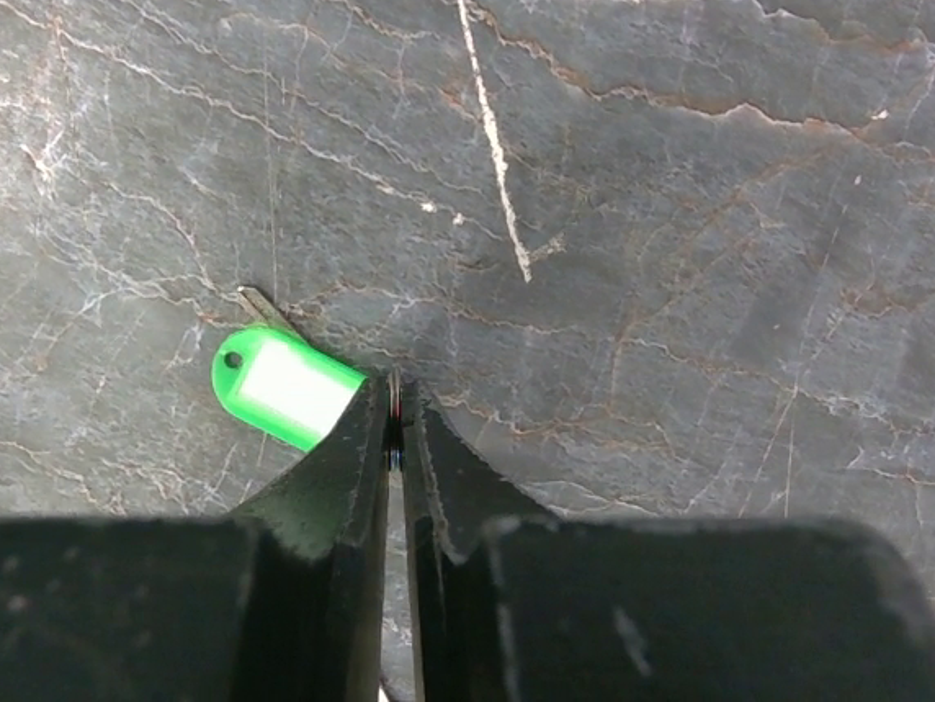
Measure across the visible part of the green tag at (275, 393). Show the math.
Real size ≈ 2.1 cm
Opposite edges: (256, 427), (304, 343)
Size in the image = √((304 - 256)² + (427 - 343)²) = 97 px
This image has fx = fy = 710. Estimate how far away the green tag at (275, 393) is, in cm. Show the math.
Depth = focal length × real size / size in the image = 710 × 2.1 / 97 = 15.4 cm
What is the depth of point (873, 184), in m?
0.160
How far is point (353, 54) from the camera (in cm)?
14.1
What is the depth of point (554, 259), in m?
0.156
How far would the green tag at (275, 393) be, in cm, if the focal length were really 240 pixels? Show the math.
Depth = focal length × real size / size in the image = 240 × 2.1 / 97 = 5.2 cm
